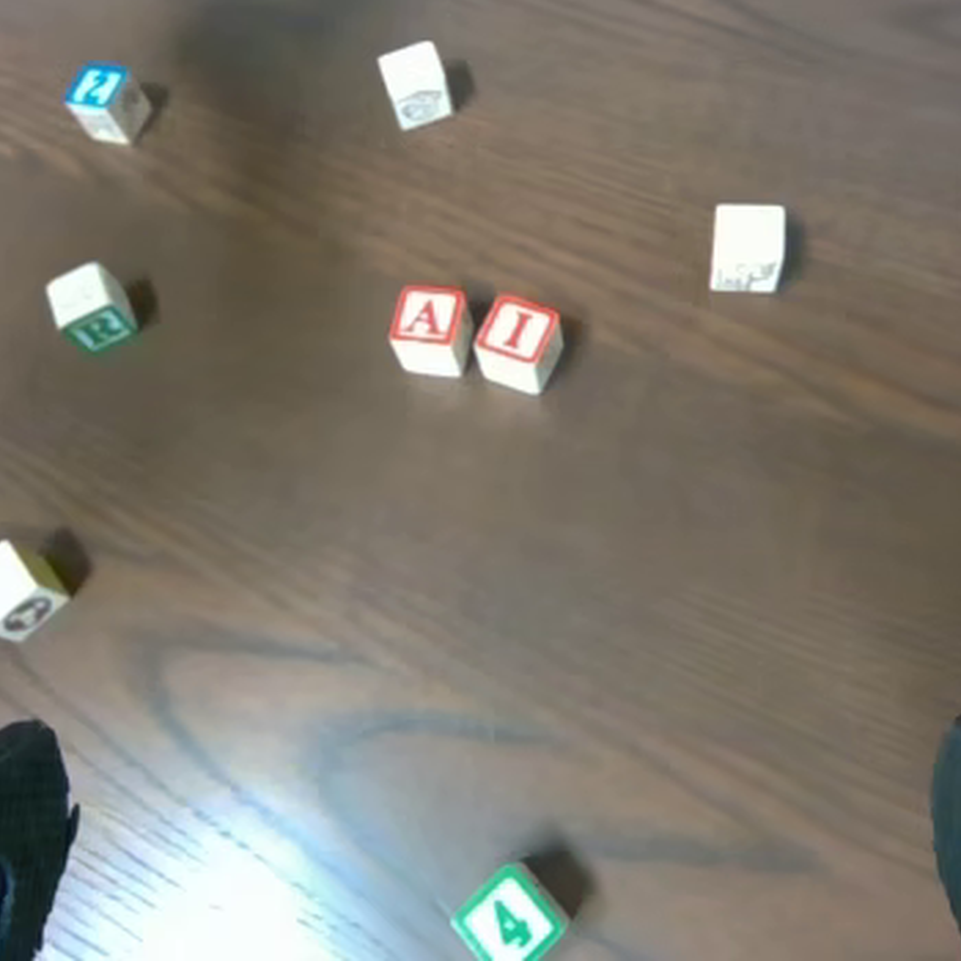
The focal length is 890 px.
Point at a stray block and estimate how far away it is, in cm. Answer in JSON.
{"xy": [748, 223], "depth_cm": 40.6}
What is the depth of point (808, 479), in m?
0.387
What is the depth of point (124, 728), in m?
0.390
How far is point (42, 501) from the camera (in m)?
0.441
